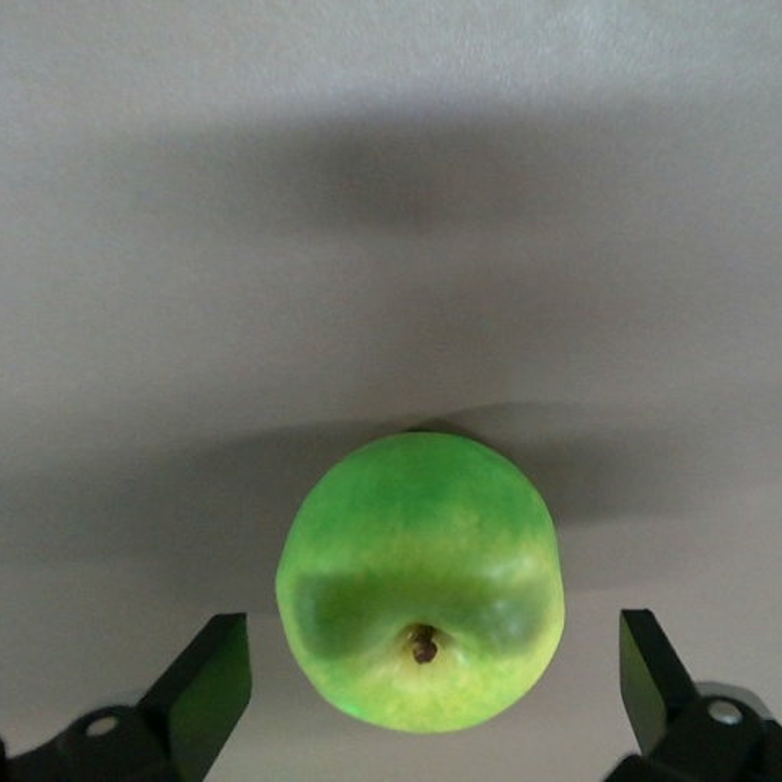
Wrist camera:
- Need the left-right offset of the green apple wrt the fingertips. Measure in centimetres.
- 0.3 cm left
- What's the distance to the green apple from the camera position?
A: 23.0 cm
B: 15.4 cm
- B
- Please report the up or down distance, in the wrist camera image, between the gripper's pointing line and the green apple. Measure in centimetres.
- 1.4 cm up
